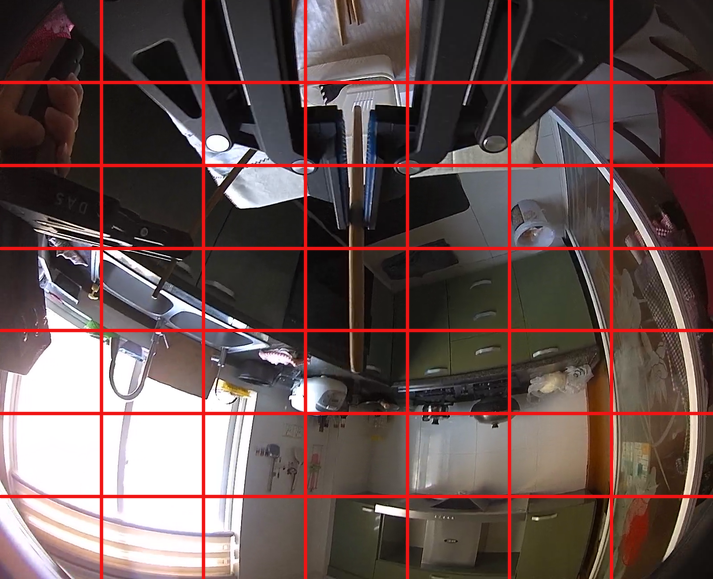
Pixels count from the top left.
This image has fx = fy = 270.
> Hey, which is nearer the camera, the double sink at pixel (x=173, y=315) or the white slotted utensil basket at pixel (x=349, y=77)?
white slotted utensil basket
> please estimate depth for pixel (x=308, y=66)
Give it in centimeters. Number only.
29
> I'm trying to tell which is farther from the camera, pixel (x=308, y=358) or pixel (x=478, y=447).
pixel (x=478, y=447)
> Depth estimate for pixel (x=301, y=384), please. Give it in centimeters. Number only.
147
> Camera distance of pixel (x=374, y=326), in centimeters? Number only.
167
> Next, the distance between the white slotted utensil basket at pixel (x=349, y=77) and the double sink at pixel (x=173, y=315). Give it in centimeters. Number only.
114
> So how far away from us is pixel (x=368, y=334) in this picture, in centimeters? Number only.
157
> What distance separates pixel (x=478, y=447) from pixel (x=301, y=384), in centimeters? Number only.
132
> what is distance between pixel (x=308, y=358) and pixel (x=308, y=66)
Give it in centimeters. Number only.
109
